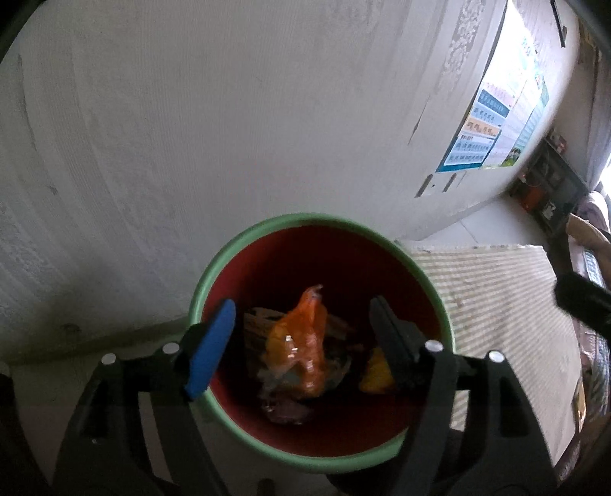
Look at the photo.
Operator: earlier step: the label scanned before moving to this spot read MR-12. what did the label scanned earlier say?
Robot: the label said MR-12.
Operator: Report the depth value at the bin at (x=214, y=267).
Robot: Maybe 20.4 centimeters.
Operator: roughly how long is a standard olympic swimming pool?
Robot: about 50 metres
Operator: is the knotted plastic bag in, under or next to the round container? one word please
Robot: in
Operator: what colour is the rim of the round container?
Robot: the rim is light green.
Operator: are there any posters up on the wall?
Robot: yes, there are posters on the wall at the upper right.
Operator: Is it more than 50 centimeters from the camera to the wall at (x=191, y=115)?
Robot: no
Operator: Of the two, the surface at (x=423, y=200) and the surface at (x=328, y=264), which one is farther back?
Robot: The surface at (x=423, y=200), it's more distant.
